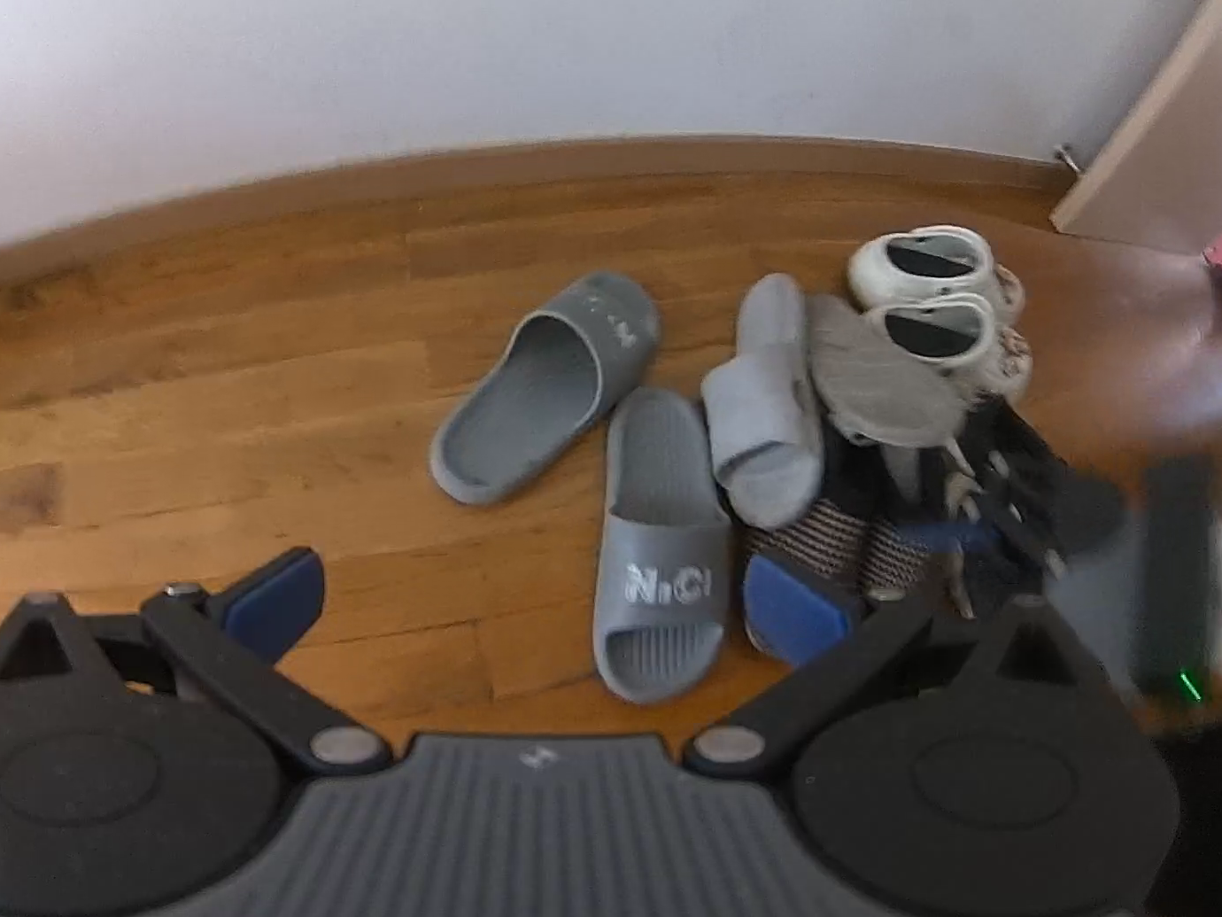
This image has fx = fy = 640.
> Which border of the frame, right or left, lies nearest the knit slippers?
Right
> If the photo is rotated 180 degrees, on which side of the light grey slipper does the dark grey slide appear, right or left?
Right
> If the wrist camera were rolled a full turn about its viewing axis before the shot, which side of the knit slippers would the dark grey slide appear on, left or right?
Left
> Always grabbing the rightmost remaining item in view, which of the light grey slipper or the black sneakers gets picked second?
The light grey slipper
